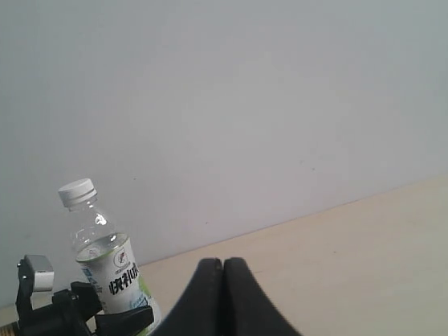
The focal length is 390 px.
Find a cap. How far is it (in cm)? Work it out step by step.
Location: (76, 194)
Edges: (62, 199), (92, 184)
Apparent size = sqrt((92 - 62)^2 + (199 - 184)^2) = 34 px
Actual size: about 3.6 cm
Distance = focal length * actual size / apparent size = 390 * 3.6 / 34 = 41.3 cm
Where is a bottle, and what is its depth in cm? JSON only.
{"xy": [115, 276], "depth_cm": 46.7}
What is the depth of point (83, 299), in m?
0.467
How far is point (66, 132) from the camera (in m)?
0.647
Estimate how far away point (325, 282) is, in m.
0.508
